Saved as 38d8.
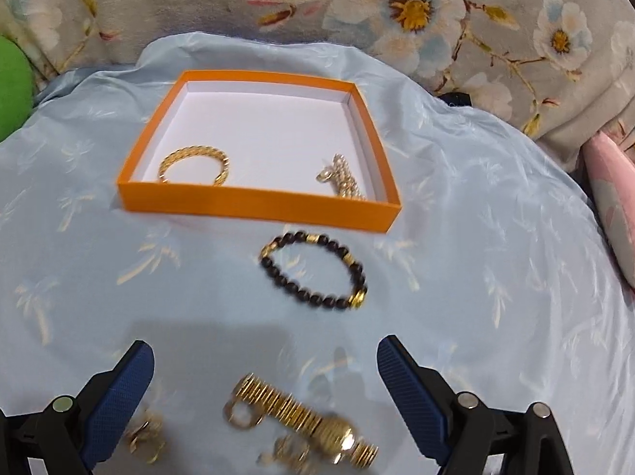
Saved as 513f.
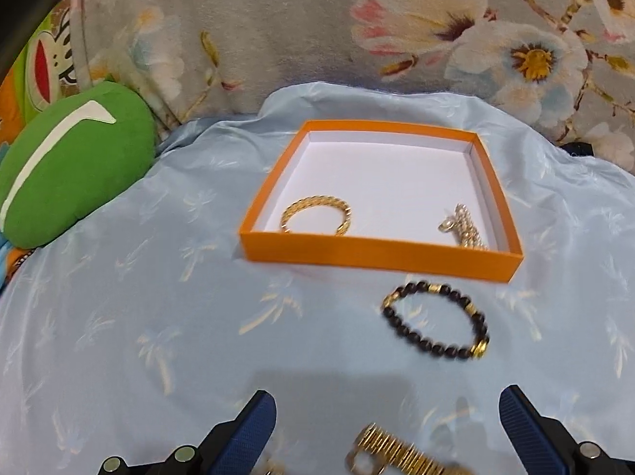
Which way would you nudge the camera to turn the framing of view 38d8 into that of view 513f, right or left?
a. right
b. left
b. left
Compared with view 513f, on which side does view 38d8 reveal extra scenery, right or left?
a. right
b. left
a. right
